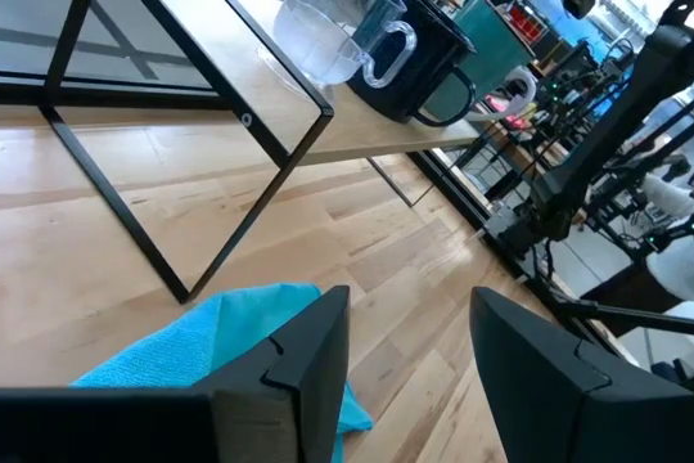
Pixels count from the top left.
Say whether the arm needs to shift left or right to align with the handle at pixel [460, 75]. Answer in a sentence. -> Compared with the jaws, the handle at pixel [460, 75] is off to the right.
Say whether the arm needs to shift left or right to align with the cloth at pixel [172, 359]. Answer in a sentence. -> Compared with the jaws, the cloth at pixel [172, 359] is off to the left.
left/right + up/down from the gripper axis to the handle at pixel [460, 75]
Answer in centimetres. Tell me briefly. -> Go 6.3 centimetres right and 6.3 centimetres up.
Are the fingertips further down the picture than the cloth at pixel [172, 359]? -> No.
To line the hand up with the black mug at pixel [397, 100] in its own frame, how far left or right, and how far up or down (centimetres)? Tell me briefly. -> It's 0.5 centimetres right and 4.1 centimetres up.
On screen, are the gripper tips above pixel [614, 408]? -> Yes.
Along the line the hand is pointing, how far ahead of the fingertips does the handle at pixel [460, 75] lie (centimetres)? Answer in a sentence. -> Measured along the approach axis, the fingertips are short of the handle at pixel [460, 75] by 31.0 centimetres.
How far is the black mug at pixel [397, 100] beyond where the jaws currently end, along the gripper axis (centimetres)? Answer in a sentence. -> Depth-wise, along the approach, the black mug at pixel [397, 100] lies in front of the fingers by 29.7 centimetres.
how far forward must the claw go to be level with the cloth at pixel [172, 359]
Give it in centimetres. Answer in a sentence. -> In the pointing direction, the distance still to close between the jaws and the cloth at pixel [172, 359] is 9.7 centimetres.
